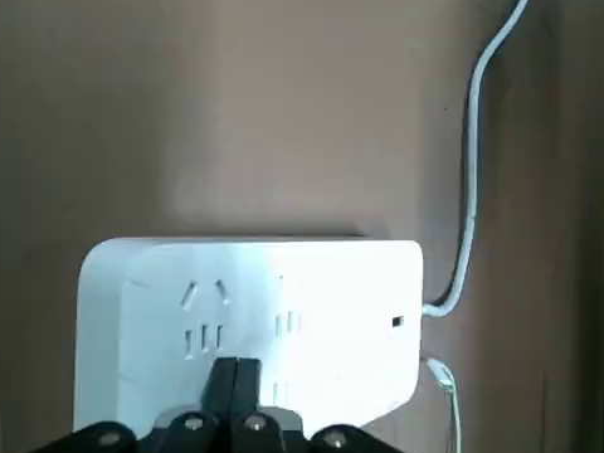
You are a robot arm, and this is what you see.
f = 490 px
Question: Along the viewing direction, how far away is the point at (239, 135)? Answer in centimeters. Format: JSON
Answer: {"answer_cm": 20.1}

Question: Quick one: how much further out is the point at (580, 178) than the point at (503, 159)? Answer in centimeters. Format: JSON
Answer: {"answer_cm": 28.4}

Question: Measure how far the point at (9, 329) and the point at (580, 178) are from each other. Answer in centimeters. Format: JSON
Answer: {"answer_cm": 79.9}

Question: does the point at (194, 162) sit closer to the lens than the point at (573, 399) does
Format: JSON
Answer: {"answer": true}

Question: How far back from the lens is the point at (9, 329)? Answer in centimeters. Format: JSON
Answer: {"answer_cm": 13.2}

